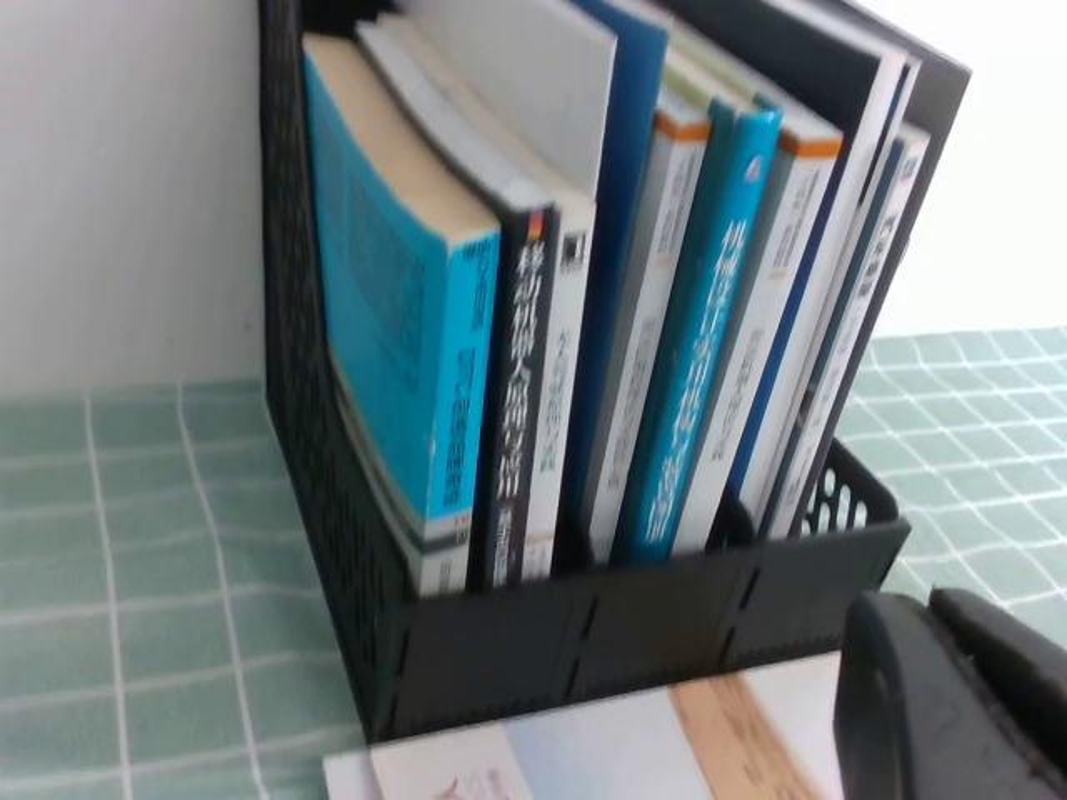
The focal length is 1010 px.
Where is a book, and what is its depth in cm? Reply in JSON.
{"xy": [409, 324], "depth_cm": 33.8}
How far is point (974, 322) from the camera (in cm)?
95.9
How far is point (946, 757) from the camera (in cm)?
8.0
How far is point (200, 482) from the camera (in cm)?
57.0
